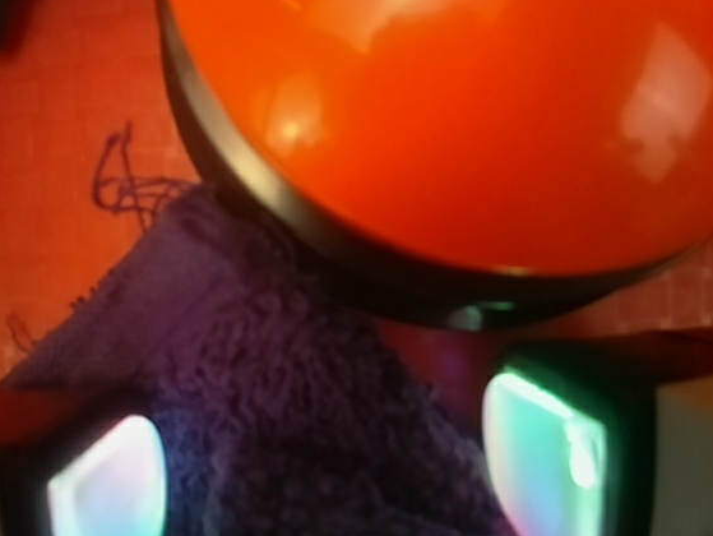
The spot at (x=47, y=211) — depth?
~2.8 in.
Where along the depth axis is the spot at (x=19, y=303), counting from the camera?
~2.8 in.
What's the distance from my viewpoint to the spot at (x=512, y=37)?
~1.6 in.
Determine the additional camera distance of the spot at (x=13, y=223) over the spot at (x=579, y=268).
~1.1 in.
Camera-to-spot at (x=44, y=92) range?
~2.7 in.
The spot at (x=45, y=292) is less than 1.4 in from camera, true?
No.
